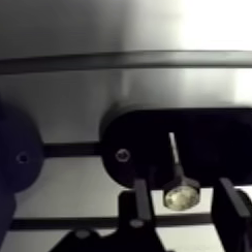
<question>So which is further, point <57, 187> or the slotted table @ <193, 20>?</question>
<answer>point <57, 187></answer>
<question>How much distance separates the camera from the black holder @ <236, 135>? In cm, please.</question>
<answer>around 20.6 cm</answer>
<question>What is the true 3D distance from the slotted table @ <193, 20> to the black holder @ <236, 135>? In cm, please.</question>
<answer>around 6.5 cm</answer>
<question>Depth of point <67, 58> from the viewer? In cm, please.</question>
<answer>around 21.3 cm</answer>
<question>depth of point <116, 7>
In cm, please.</question>
<answer>around 19.8 cm</answer>
<question>What is the depth value of point <3, 126>? In cm, please.</question>
<answer>around 21.0 cm</answer>
